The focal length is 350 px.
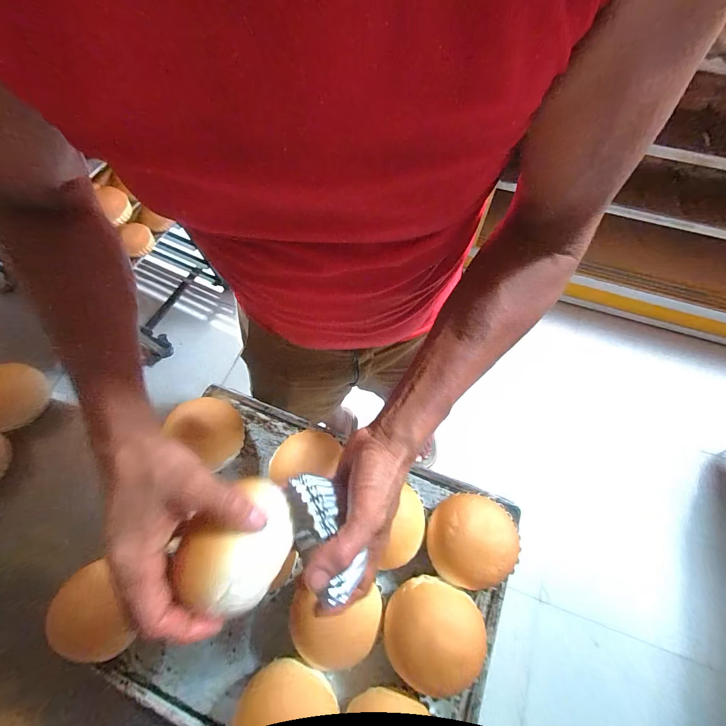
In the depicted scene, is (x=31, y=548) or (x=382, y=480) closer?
(x=382, y=480)

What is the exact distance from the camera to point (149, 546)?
226 millimetres

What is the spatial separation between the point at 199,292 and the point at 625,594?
1740mm

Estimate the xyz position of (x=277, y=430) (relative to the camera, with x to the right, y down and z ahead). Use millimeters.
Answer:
(-117, 93, 484)

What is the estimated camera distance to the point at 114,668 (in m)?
0.374

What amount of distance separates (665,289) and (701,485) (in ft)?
2.690

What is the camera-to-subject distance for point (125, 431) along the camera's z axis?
0.247 metres

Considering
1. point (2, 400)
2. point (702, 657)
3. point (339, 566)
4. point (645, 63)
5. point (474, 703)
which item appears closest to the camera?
point (645, 63)

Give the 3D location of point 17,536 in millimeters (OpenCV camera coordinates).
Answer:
(-462, 233, 471)

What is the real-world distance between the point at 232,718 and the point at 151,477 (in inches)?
12.31

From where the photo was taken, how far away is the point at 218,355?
1372 mm

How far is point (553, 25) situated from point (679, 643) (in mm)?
1430

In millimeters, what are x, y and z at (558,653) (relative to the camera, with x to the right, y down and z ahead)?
(512, 761, 920)

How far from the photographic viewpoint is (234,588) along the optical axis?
0.234m

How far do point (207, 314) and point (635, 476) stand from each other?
1.715 metres

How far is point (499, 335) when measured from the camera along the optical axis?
0.294m

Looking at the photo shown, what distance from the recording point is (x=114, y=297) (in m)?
0.288

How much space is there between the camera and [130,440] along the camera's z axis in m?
0.246

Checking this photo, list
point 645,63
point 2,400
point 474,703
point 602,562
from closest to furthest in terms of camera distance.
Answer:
point 645,63
point 474,703
point 2,400
point 602,562

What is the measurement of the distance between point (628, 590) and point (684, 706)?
0.833ft

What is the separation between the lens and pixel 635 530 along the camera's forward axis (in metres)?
1.168

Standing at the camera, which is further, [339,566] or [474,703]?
[474,703]
